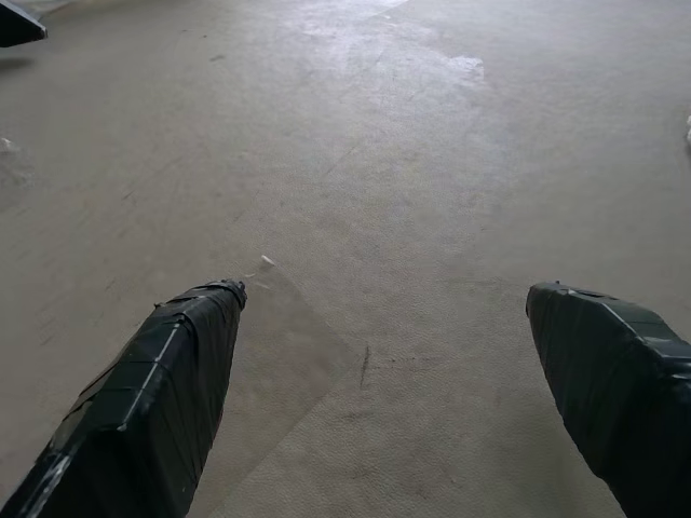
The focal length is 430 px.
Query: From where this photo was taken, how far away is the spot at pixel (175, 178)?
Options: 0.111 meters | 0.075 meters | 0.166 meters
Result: 0.166 meters
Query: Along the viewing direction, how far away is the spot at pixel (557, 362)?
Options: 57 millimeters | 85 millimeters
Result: 85 millimeters
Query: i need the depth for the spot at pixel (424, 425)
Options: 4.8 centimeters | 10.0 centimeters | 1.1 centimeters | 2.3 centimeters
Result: 10.0 centimeters
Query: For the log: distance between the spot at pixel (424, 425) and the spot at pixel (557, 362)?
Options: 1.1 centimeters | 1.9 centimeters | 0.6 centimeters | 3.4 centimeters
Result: 3.4 centimeters
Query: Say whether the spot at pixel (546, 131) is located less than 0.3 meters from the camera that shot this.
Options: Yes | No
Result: Yes
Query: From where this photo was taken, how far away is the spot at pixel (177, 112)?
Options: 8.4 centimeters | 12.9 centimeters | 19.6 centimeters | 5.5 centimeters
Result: 19.6 centimeters
